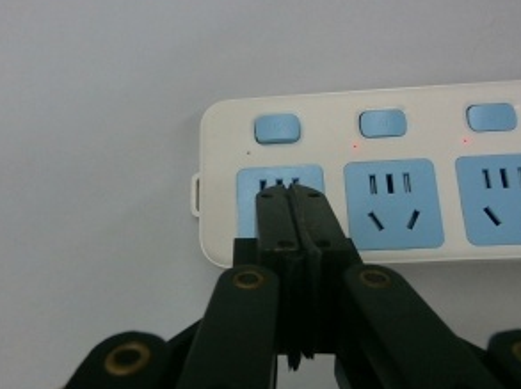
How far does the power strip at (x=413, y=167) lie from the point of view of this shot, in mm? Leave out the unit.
149
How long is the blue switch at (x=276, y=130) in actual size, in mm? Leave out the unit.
18
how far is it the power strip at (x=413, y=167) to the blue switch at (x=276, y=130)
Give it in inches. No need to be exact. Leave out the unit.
2
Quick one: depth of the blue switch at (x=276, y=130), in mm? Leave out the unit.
157
